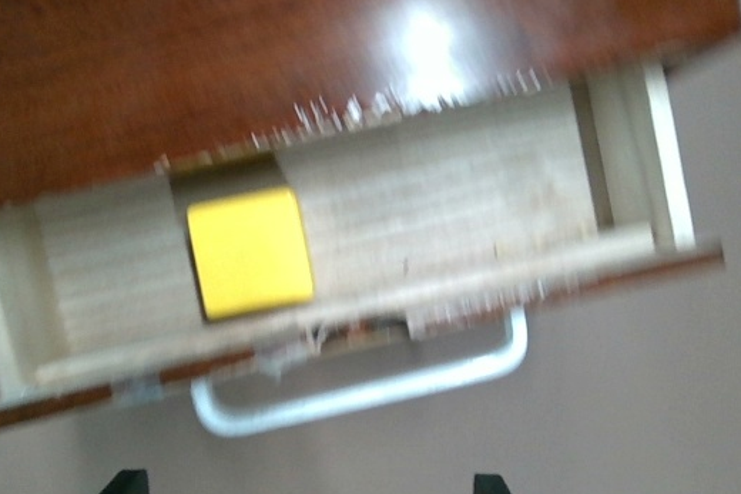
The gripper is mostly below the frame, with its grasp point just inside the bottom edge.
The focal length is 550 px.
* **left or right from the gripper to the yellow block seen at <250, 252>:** left
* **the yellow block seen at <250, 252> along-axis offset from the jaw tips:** 9.5 cm
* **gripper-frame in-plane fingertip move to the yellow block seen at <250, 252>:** left 3.5 cm / up 6.5 cm
